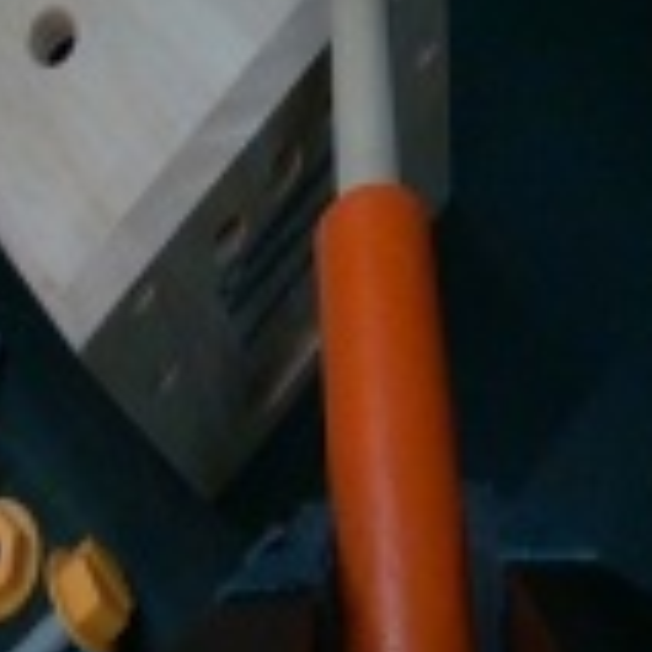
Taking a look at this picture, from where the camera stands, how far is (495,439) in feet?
0.99

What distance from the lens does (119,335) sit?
218 mm

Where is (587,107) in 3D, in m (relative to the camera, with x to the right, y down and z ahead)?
(0.089, -0.055, 0.330)

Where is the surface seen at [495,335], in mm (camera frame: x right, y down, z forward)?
(55, 3, 312)

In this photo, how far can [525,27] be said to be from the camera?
1.122 feet

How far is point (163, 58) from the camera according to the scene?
0.23m

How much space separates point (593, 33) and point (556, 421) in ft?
0.35

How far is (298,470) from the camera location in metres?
0.31

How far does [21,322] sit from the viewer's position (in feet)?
1.11

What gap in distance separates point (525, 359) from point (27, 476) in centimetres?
16.7

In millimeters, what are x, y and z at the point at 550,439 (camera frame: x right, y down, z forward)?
(70, 27, 300)

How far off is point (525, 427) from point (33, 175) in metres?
0.16

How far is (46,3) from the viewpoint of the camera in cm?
23.6

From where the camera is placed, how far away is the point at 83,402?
327mm

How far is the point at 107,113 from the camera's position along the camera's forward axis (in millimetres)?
225

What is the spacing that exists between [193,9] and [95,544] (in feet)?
0.43
